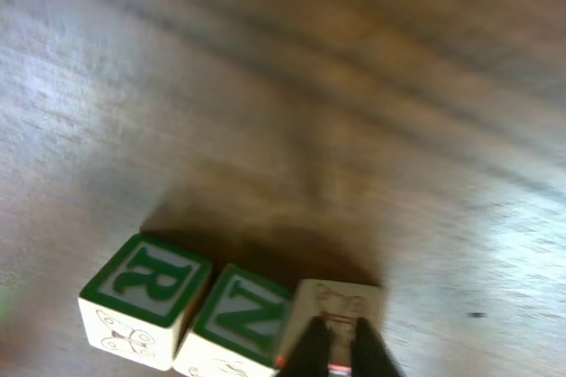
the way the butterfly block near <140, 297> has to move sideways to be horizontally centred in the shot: right.
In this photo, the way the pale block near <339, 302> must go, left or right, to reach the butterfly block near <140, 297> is left.
